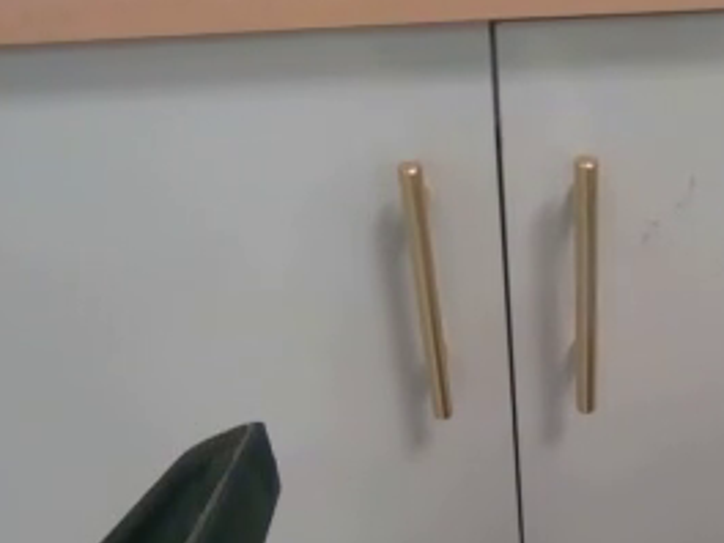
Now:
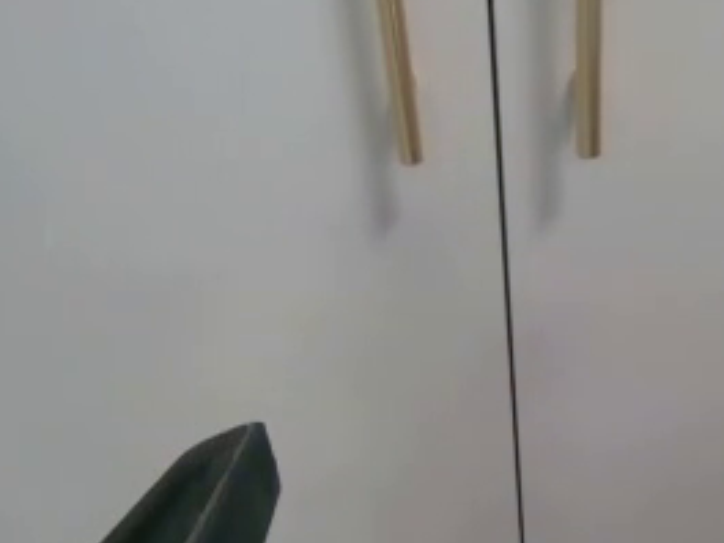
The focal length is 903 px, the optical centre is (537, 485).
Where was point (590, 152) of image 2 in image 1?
[588, 407]
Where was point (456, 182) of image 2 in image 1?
[477, 412]
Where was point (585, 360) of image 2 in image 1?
[583, 534]
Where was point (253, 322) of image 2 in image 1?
[306, 511]
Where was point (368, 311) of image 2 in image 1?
[402, 502]
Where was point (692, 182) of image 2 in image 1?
[672, 407]
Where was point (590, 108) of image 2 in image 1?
[588, 369]
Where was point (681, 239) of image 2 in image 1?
[664, 447]
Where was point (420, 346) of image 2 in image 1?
[445, 527]
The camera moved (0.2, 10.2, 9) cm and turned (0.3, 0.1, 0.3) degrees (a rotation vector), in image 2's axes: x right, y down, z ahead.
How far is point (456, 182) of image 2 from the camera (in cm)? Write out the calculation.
Match in image 1: (477, 412)
Lens distortion: small
Without the rotation = (477, 412) rotated by (-0.3, -0.1, -0.3) degrees = (475, 417)
Disparity in y = 417 - 182 = 235 px
Pixels from centre = 417 - 485 = -68 px
Depth = (focal length * move down - pixels from centre * move ahead) / disparity = (903 * 10.2 - (-68) * 9) / 235 = (9210.6 - (-612)) / 235 = 9822.6 / 235 = 41.8 cm
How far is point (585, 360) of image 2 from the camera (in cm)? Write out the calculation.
Match in image 1: (583, 534)
Lens distortion: small
Without the rotation = (583, 534) rotated by (-0.3, -0.1, -0.3) degrees = (582, 539)
Disparity in y = 539 - 360 = 179 px
Pixels from centre = 539 - 485 = 54 px
Depth = (focal length * move down - pixels from centre * move ahead) / disparity = (903 * 10.2 - 54 * 9) / 179 = (9210.6 - 486) / 179 = 8724.6 / 179 = 48.7 cm
